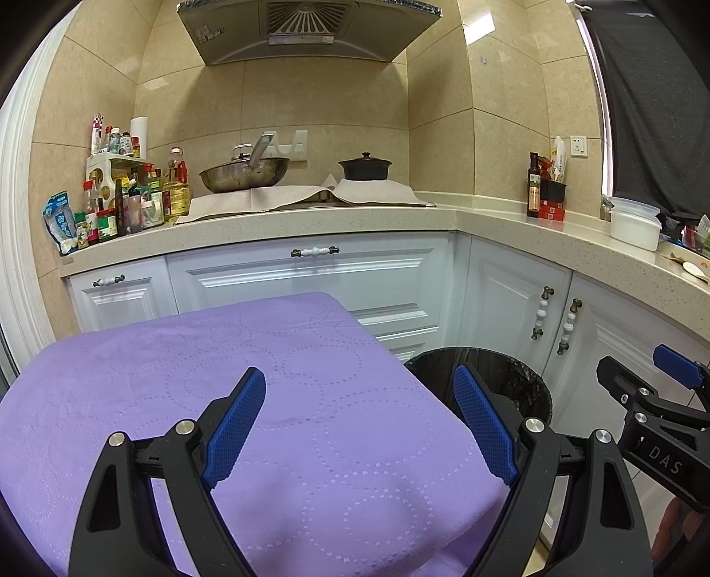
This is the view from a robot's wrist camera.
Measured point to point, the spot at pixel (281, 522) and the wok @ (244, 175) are 0.812 metres apart.
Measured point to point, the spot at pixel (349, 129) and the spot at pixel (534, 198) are 0.830 metres apart.
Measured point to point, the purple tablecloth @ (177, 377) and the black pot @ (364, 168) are 0.828 metres apart.
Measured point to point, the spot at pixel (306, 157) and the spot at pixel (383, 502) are 1.184 metres apart.
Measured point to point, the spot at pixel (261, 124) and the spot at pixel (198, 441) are 1.239 metres apart.
